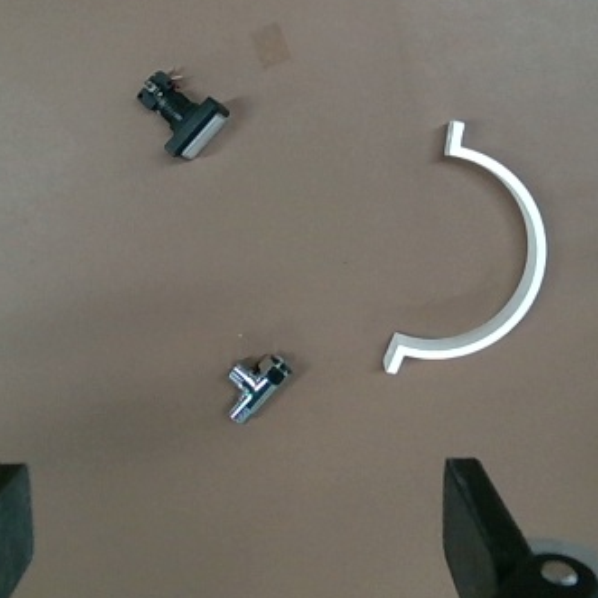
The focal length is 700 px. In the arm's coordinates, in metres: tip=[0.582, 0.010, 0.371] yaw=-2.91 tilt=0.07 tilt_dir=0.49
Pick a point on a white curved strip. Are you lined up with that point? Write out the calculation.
White curved strip: at (401, 347)
Going straight down, the gripper lands at: (306, 241)
Gap right in the picture ≈ 0.071 m
Gap up in the picture ≈ -0.078 m
Picture right, in the arm's axes = (cos(yaw), sin(yaw)) = (cos(-2.91), sin(-2.91)) = (-0.973, -0.230)
Picture up, in the arm's axes = (-sin(yaw), cos(yaw)) = (0.230, -0.973)
Move = gap right × picture right + gap up × picture up = 0.071 × (-0.973, -0.230) + (-0.078) × (0.230, -0.973) = (-0.087, 0.060) m
New position = tip + move = (0.582, 0.010) + (-0.087, 0.060) = (0.495, 0.070) m
Length of the move = √((-0.087)² + 0.060²) = 0.106 m
Lined up (within 0.02 m)? 0.106 ≥ 0.02, so no
